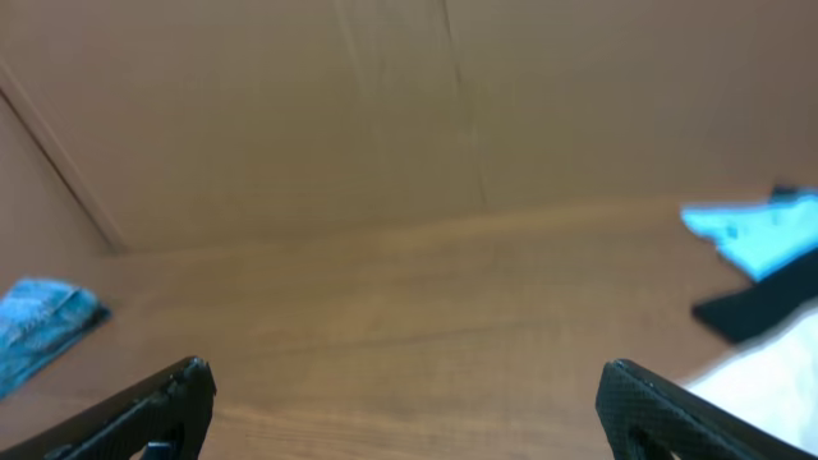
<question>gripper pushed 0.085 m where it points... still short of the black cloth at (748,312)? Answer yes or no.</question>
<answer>yes</answer>
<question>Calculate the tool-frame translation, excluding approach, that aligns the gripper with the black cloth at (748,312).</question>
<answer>It's 27.9 cm right and 13.1 cm down.</answer>
